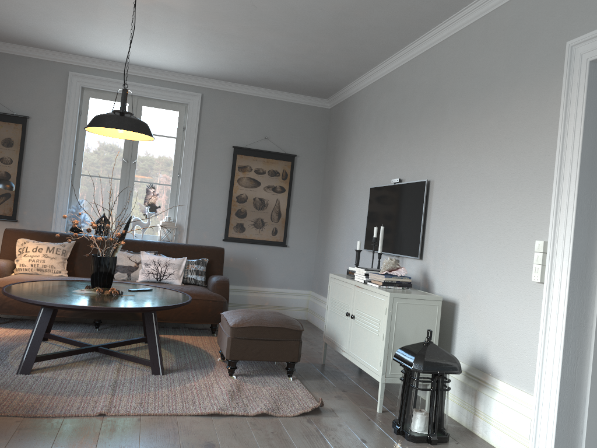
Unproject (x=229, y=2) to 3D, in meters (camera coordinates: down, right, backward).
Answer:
(-1.64, -0.52, -3.87)

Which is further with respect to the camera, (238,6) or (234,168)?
(234,168)

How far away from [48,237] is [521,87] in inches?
173

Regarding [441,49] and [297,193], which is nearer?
[441,49]

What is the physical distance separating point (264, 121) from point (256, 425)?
416 centimetres

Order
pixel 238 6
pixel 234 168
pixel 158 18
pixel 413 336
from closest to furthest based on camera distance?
pixel 413 336
pixel 238 6
pixel 158 18
pixel 234 168

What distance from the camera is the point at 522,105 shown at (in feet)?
9.92

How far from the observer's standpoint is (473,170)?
3.42 m

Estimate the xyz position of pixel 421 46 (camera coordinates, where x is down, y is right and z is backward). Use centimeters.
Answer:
(-143, 101, -425)

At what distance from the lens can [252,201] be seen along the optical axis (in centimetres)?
620

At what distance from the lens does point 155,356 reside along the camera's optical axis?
3538 mm

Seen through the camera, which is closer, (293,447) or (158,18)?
(293,447)

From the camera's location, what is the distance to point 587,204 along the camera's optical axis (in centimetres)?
256

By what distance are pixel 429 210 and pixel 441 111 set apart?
75 cm

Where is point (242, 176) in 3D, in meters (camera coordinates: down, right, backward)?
(-0.53, -0.67, -6.16)

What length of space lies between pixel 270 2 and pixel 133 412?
9.56 ft

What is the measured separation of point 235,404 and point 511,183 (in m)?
2.09

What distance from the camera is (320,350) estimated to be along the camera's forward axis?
4.82m

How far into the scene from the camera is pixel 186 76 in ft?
19.5

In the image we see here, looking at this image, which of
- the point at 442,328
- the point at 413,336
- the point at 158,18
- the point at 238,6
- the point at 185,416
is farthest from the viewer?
the point at 158,18

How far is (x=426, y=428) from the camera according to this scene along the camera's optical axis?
2.85m

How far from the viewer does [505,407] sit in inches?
111

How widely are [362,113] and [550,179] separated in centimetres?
290
